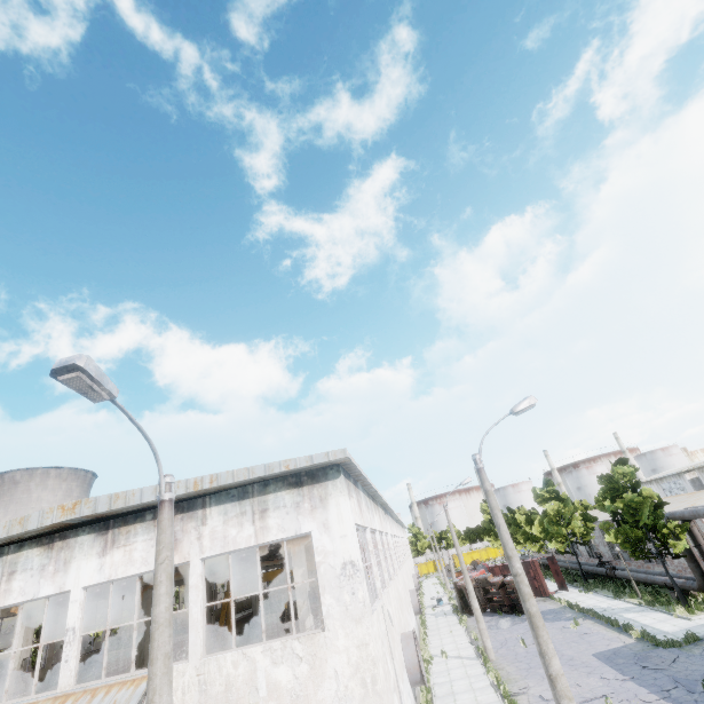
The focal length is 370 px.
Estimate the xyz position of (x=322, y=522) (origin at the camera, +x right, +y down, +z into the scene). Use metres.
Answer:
(-0.95, 5.61, 11.62)

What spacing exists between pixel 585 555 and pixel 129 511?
51603 mm

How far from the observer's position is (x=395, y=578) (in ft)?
72.7

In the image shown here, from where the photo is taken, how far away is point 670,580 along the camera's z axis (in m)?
24.5

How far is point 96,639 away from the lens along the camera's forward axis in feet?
106

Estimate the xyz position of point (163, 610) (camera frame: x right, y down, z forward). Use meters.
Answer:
(-2.89, 4.02, 5.52)

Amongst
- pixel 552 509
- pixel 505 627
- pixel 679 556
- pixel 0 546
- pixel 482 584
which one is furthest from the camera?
pixel 552 509

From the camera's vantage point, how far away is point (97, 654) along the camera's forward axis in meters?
21.6

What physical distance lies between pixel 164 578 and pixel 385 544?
1938cm

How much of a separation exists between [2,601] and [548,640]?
55.2 feet

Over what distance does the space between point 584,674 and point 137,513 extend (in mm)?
21296

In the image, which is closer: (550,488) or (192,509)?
(192,509)

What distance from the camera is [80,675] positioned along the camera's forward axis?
66.0ft

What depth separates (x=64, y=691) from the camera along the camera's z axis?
34.6 ft

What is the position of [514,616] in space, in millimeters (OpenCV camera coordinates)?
(13632, 22532, 30037)

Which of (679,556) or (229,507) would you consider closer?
(229,507)

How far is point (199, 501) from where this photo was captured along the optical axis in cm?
1256

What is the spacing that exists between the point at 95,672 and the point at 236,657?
17354mm

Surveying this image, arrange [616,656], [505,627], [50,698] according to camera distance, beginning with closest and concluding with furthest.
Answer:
[50,698] < [616,656] < [505,627]

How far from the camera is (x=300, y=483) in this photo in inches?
484

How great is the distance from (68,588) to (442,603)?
42742mm

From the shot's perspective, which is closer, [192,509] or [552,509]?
[192,509]

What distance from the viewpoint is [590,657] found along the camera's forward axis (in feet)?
61.0
